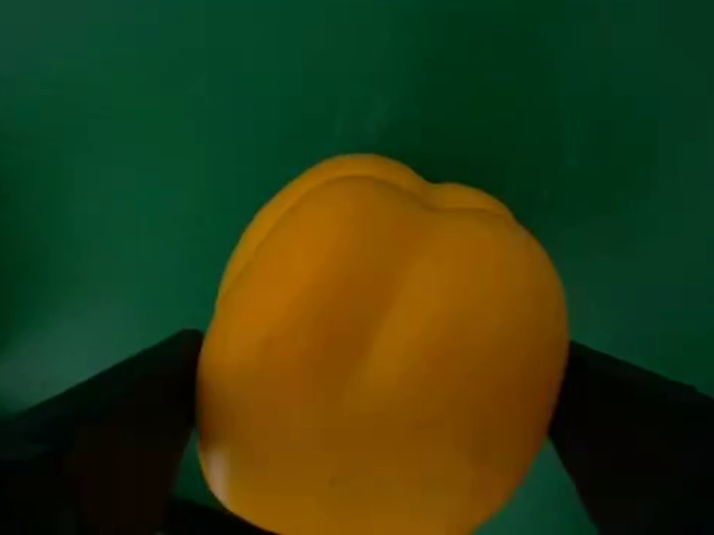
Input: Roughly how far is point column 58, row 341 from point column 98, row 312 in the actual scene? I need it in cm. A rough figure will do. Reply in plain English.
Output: It's about 3 centimeters.
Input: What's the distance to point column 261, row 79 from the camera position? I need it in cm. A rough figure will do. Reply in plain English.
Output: 14 centimeters or so.
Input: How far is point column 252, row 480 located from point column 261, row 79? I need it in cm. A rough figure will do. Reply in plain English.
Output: Best guess: 11 centimeters.
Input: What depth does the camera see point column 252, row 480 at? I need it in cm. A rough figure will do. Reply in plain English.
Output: Point column 252, row 480 sits about 9 centimeters away.
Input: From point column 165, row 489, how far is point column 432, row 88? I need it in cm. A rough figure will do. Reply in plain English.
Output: It comes to 11 centimeters.
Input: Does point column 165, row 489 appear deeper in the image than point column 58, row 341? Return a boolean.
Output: False
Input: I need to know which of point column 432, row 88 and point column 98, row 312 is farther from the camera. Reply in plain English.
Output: Point column 98, row 312 is further away.
